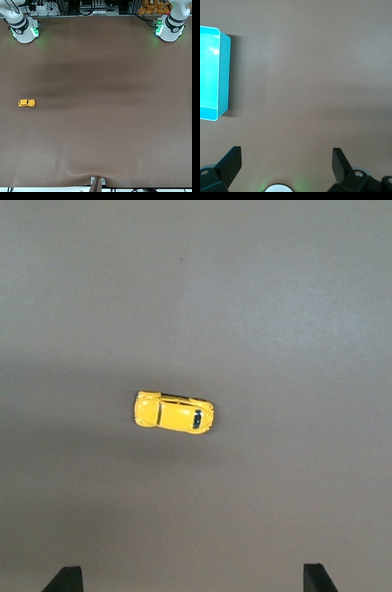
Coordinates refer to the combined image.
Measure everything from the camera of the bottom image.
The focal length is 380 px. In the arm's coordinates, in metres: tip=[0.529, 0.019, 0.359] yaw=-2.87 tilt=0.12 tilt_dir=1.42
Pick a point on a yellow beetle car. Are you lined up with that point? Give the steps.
Yellow beetle car: pixel (174, 413)
Going straight down, the gripper lands at: (221, 418)
Gap right in the picture: about -0.058 m
Gap up in the picture: about 0.015 m
Picture right, in the arm's axes = (cos(yaw), sin(yaw)) = (cos(-2.87), sin(-2.87)) = (-0.963, -0.268)
Picture up, in the arm's axes = (-sin(yaw), cos(yaw)) = (0.268, -0.963)
Move = gap right * picture right + gap up * picture up = -0.058 * (-0.963, -0.268) + 0.015 * (0.268, -0.963) = (0.060, 0.001) m
Goal = tip + move = (0.529, 0.019) + (0.060, 0.001) = (0.589, 0.020) m
Distance to move = sqrt(0.060^2 + 0.001^2) = 0.060 m
Lined up (within 0.02 m)? 0.060 >= 0.02, so no
